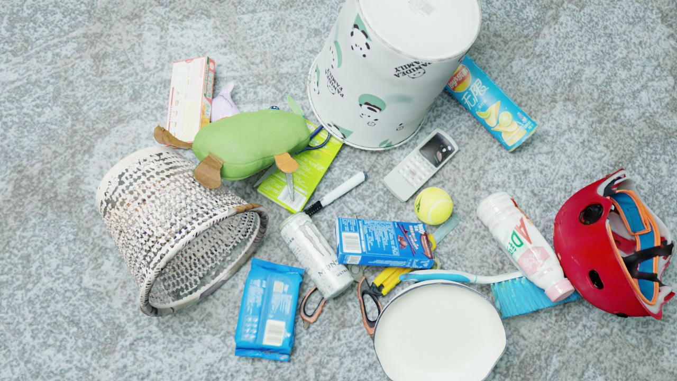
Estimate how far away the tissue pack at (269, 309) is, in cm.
79.4
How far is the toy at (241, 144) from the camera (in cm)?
74.9
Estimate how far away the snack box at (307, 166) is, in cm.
85.5
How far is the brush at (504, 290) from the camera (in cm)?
81.0
